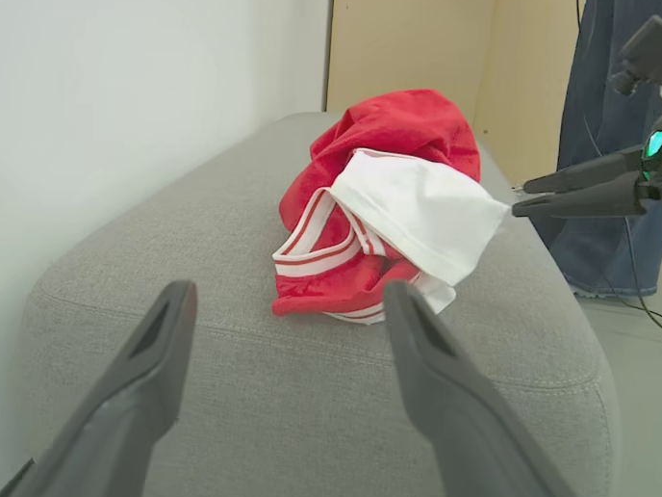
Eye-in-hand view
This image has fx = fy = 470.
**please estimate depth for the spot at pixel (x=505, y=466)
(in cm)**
7.4

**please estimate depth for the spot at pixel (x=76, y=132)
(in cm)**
51.1

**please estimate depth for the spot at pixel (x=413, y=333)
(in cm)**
10.0

